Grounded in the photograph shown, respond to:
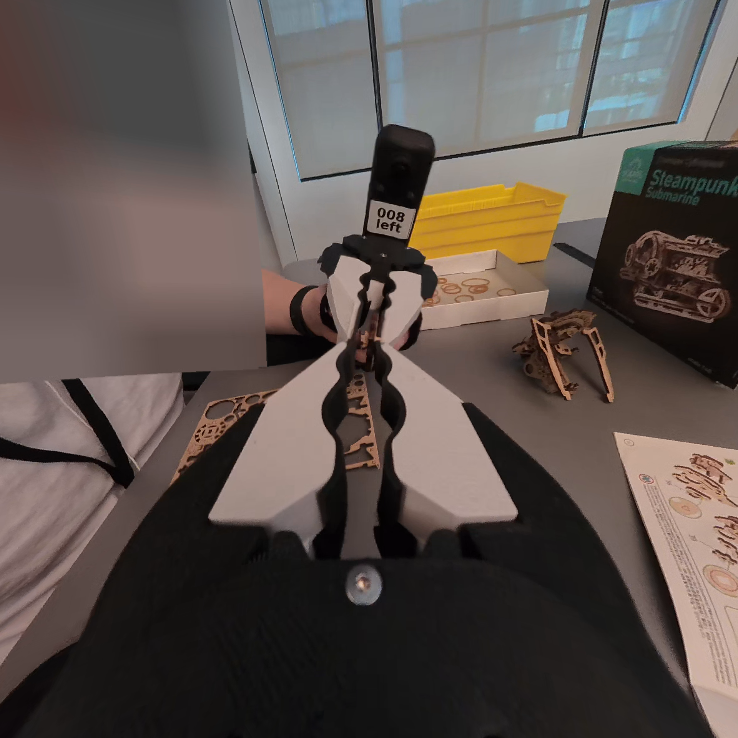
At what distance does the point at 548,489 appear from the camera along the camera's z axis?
6.9 cm

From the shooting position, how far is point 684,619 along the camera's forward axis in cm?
15.1

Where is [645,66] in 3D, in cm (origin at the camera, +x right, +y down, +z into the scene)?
(197.1, -215.8, 221.0)

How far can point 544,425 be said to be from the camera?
265 mm

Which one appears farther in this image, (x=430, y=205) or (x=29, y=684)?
(x=430, y=205)

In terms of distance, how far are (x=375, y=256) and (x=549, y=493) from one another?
0.22 m

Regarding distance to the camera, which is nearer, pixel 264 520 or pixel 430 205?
pixel 264 520

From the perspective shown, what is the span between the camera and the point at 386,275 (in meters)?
0.26

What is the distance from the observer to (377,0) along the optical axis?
2.05 m

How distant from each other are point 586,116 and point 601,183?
1.665 feet

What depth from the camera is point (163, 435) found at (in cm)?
33.2

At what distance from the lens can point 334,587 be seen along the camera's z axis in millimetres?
50

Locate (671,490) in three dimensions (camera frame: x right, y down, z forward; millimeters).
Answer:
(201, 81, 206)

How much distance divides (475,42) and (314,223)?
1.68 m

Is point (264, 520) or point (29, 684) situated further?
point (29, 684)

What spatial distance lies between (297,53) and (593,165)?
2397 mm

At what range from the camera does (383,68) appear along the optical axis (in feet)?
7.33

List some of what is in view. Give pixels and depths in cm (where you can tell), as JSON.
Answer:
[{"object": "cut-out wooden sheet", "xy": [223, 415], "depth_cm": 33.6}, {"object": "dark kit box", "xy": [670, 255], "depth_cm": 29.6}, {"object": "half-built wooden model", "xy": [559, 351]}]
